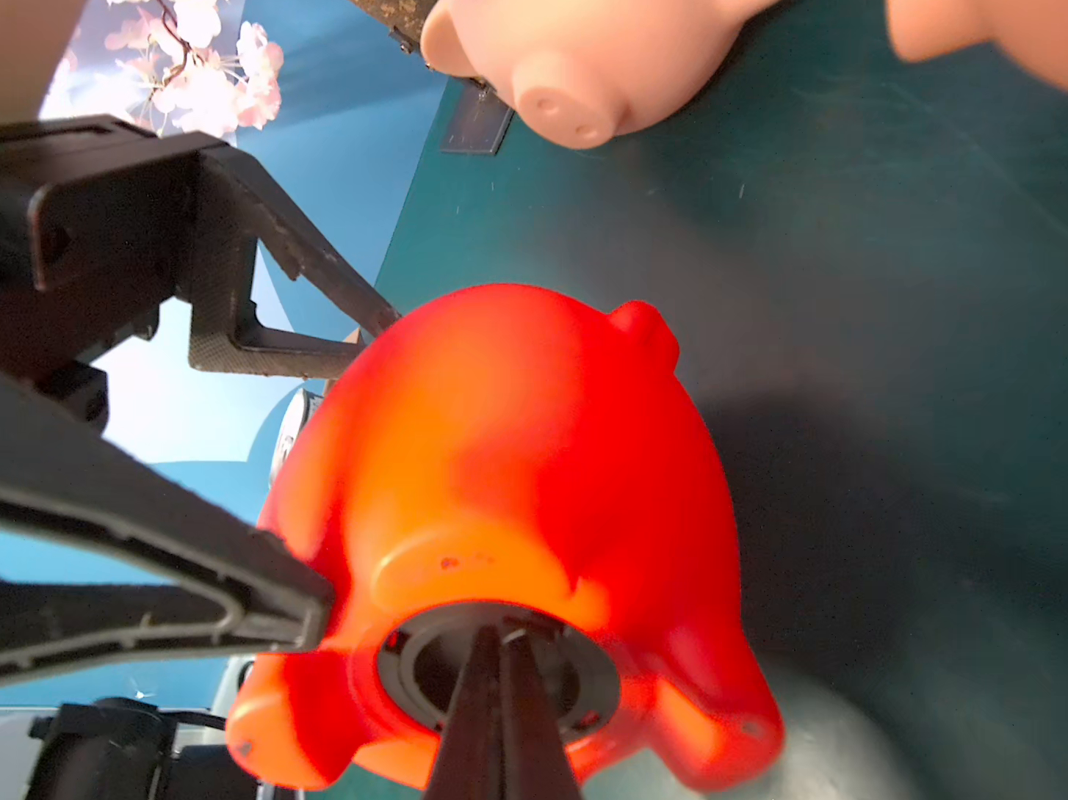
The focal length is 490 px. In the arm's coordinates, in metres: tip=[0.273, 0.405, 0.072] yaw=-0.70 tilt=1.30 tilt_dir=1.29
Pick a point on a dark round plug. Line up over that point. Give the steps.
Dark round plug: at (590, 680)
Spot straight below the gripper: (489, 665)
Error right in the image ≈ 0.020 m
Error up in the image ≈ -0.003 m
Image right, in the arm's axes = (cos(yaw), sin(yaw)) = (cos(-0.70), sin(-0.70)) = (0.765, -0.644)
Image up, in the arm's axes = (-sin(yaw), cos(yaw)) = (0.644, 0.765)
Move = error right × image right + error up × image up = 0.020 × (0.765, -0.644) + (-0.003) × (0.644, 0.765) = (0.013, -0.015) m
Target = tip + move = (0.273, 0.405) + (0.013, -0.015) = (0.286, 0.390) m
Distance to move = √(0.013² + (-0.015)²) = 0.01985 m
Lined up before moving (within 0.02 m)? 0.01985 < 0.02, so yes
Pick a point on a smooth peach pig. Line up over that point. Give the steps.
Smooth peach pig: at (584, 54)
Spot straight below the gripper: (489, 665)
Error right in the image ≈ 0.044 m
Error up in the image ≈ 0.162 m
Image right, in the arm's axes = (cos(yaw), sin(yaw)) = (cos(-0.70), sin(-0.70)) = (0.765, -0.644)
Image up, in the arm's axes = (-sin(yaw), cos(yaw)) = (0.644, 0.765)
Move = error right × image right + error up × image up = 0.044 × (0.765, -0.644) + 0.162 × (0.644, 0.765) = (0.138, 0.096) m
Target = tip + move = (0.273, 0.405) + (0.138, 0.096) = (0.411, 0.501) m
Distance to move = √(0.138² + 0.096²) = 0.168 m
Lined up before moving (within 0.02 m)? 0.168 ≥ 0.02, so no
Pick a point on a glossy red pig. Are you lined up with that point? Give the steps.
Glossy red pig: at (514, 487)
Spot straight below the gripper: (489, 665)
Error right in the image ≈ 0.035 m
Error up in the image ≈ 0.018 m
Image right, in the arm's axes = (cos(yaw), sin(yaw)) = (cos(-0.70), sin(-0.70)) = (0.765, -0.644)
Image up, in the arm's axes = (-sin(yaw), cos(yaw)) = (0.644, 0.765)
Move = error right × image right + error up × image up = 0.035 × (0.765, -0.644) + 0.018 × (0.644, 0.765) = (0.038, -0.009) m
Target = tip + move = (0.273, 0.405) + (0.038, -0.009) = (0.311, 0.396) m
Distance to move = √(0.038² + (-0.009)²) = 0.039 m
Lined up (within 0.02 m)? 0.039 ≥ 0.02, so no
